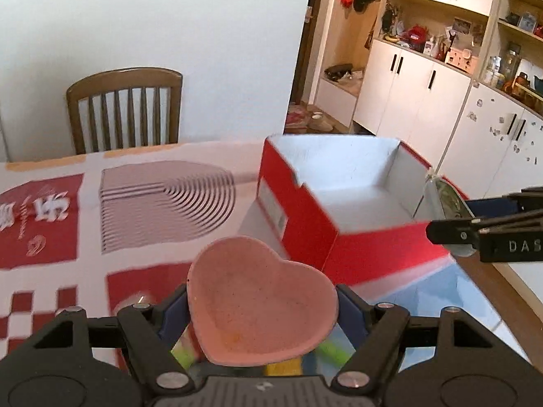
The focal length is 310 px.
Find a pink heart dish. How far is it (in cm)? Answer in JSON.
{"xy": [258, 308], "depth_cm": 13.9}
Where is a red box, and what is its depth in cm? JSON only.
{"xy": [340, 199], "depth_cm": 54.6}
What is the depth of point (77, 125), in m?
0.962
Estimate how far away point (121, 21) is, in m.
0.873
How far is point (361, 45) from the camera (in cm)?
266.2
